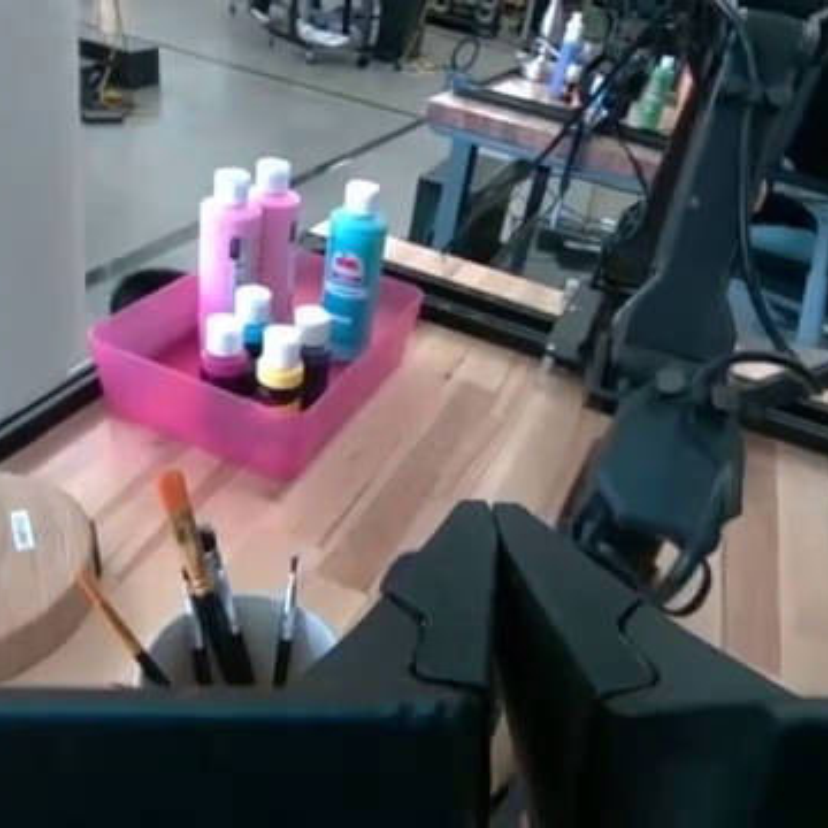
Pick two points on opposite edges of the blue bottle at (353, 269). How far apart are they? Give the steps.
Physical size ≈ 15.8 cm
Opposite edges: (342, 360), (364, 180)
Size in the image = √((364 - 342)² + (360 - 180)²) = 181 px
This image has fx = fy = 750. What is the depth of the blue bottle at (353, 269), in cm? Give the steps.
Depth = focal length · physical size / size in the image = 750 · 15.8 / 181 = 65.5 cm
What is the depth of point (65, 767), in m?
0.035
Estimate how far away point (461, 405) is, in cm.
68.3
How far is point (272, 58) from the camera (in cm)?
530.4
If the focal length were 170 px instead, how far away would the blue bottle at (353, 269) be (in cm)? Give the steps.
Depth = focal length · physical size / size in the image = 170 · 15.8 / 181 = 14.8 cm
